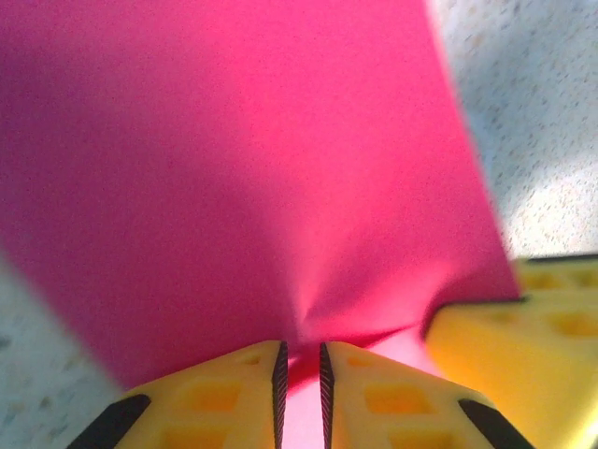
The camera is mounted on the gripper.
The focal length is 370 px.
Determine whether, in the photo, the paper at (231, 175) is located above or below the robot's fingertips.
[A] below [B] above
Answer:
B
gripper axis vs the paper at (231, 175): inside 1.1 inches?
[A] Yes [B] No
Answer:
B
